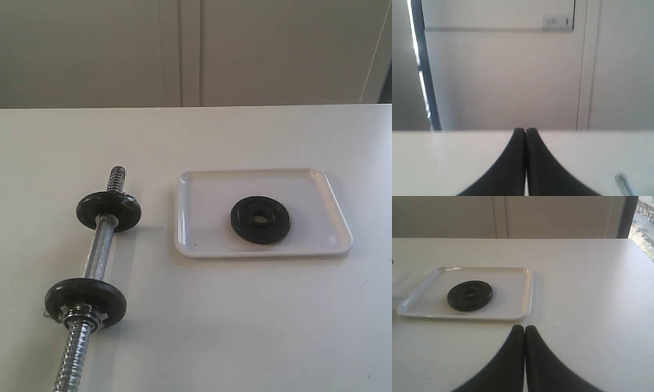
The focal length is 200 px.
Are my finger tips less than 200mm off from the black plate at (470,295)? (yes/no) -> no
